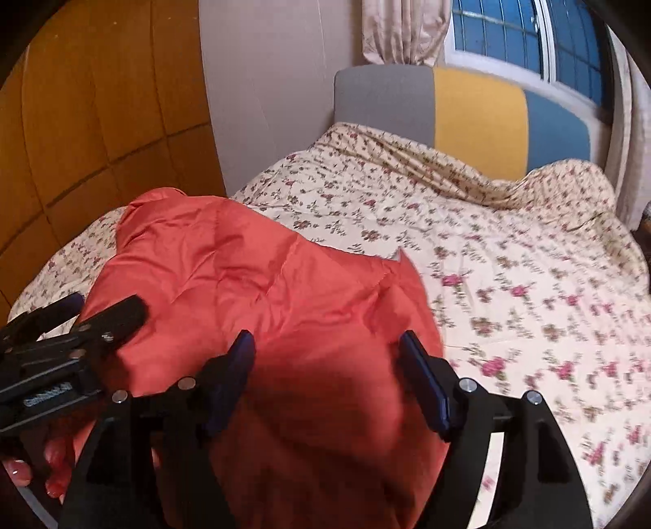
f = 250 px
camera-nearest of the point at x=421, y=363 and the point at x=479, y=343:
the point at x=421, y=363
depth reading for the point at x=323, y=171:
680 millimetres
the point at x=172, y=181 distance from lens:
1239 millimetres
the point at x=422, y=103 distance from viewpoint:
713 millimetres
